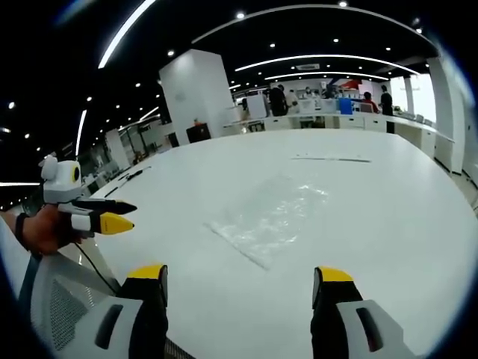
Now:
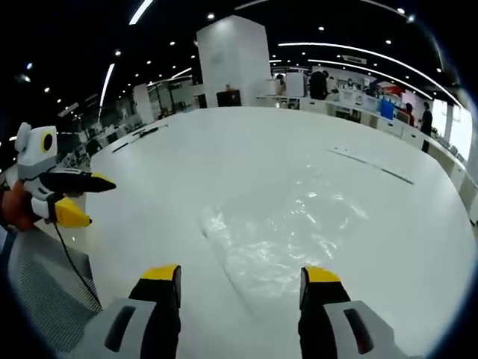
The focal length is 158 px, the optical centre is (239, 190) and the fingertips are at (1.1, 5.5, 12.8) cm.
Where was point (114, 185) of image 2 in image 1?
[135, 208]
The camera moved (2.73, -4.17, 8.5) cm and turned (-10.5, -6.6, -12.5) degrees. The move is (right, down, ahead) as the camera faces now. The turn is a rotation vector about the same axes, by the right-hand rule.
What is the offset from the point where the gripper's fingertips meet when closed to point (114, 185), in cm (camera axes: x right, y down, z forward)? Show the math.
In image 1: (135, 208)
Lens distortion: too large to triangulate
Estimated depth ≈ 19.6 cm
Right of the camera ≈ -20.2 cm
Down from the camera ≈ -0.8 cm
Offset = (right, down, depth) − fingertips = (-20.2, -0.8, 19.6) − (1.1, 5.5, 12.8) = (-21.3, -6.3, 6.8) cm
If I closed now, would that point be between the fingertips? no
